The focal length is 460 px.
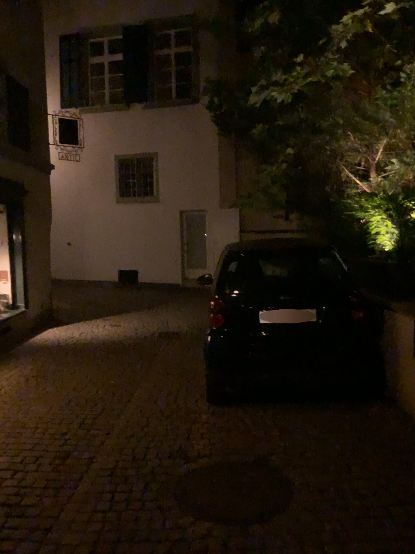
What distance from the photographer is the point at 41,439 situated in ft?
12.0

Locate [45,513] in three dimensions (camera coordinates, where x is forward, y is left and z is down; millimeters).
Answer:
(2695, 944, 1416)

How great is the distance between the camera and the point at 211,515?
8.54 ft

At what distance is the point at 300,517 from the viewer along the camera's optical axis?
255 centimetres

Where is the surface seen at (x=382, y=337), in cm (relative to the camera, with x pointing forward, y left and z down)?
(448, -171, 65)

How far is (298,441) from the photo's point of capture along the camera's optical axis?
11.3 feet

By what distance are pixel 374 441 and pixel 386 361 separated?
1135mm

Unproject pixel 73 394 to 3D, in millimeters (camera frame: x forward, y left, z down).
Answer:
(4703, 1361, 1255)

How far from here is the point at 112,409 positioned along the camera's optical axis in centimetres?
430

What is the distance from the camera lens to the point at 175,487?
2.92m

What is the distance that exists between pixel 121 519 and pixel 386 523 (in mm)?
1455

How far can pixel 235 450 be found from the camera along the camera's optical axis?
3.39 meters

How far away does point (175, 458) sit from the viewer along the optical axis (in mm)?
3295

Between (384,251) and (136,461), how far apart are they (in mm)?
3038

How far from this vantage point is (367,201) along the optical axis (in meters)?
4.51
